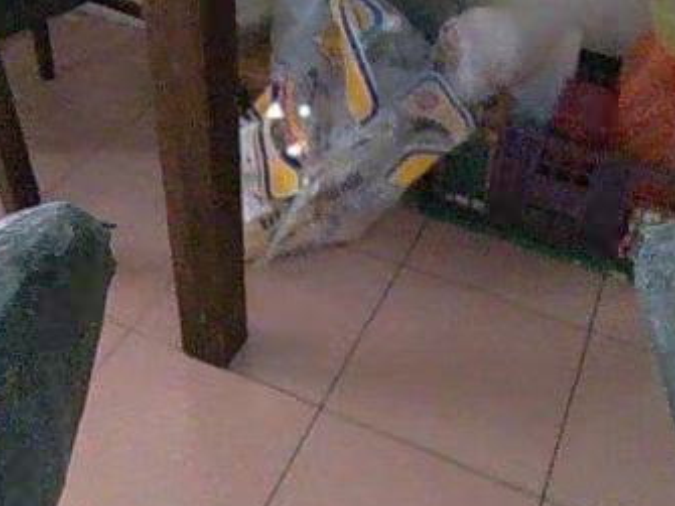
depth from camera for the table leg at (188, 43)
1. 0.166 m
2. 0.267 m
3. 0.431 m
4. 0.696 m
4.
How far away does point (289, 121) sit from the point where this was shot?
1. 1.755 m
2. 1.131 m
2.
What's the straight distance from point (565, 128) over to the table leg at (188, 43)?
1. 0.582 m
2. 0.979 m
1.
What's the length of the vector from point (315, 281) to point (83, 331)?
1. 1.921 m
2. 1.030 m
2.
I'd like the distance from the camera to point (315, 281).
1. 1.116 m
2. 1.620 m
1.
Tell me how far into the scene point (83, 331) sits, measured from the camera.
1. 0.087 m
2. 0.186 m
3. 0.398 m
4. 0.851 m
1.
